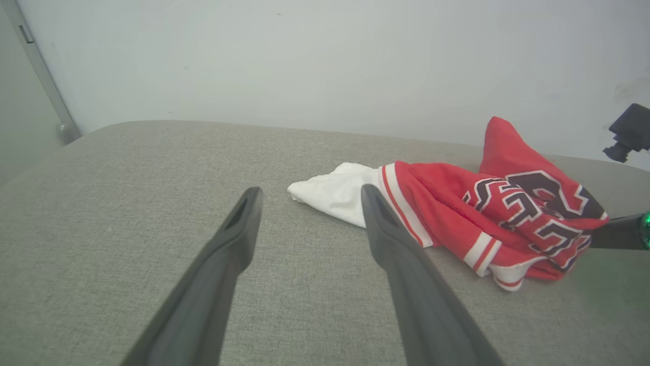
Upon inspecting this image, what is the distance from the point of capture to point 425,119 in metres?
0.606

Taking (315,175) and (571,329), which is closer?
(571,329)

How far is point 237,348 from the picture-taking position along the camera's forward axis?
15.9cm

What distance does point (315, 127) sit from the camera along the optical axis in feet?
2.048

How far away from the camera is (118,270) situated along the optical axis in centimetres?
19.3

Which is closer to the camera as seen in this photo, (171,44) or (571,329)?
(571,329)

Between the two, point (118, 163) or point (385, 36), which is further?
point (385, 36)

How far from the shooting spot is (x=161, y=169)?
30.1 centimetres

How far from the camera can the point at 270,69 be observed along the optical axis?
1.799 feet

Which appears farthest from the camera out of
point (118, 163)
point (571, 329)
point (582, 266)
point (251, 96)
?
point (251, 96)

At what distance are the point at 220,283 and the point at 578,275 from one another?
0.315 metres

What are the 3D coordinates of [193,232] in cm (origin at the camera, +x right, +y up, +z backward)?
(-11.9, -5.2, -22.7)

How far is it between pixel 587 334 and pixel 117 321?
351mm

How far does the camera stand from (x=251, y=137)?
39.6 cm

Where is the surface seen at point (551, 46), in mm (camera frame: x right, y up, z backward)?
(488, 277, -502)

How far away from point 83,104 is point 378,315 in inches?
32.56

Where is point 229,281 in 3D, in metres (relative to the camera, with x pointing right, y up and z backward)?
(-0.027, -0.030, -0.071)

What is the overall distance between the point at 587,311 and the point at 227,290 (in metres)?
0.291

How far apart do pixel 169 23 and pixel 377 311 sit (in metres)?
0.632

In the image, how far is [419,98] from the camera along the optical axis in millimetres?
576

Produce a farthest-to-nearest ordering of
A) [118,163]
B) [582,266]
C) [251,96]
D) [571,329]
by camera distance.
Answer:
[251,96] → [118,163] → [582,266] → [571,329]

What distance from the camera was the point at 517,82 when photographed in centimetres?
54.8

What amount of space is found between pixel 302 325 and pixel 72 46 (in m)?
0.762
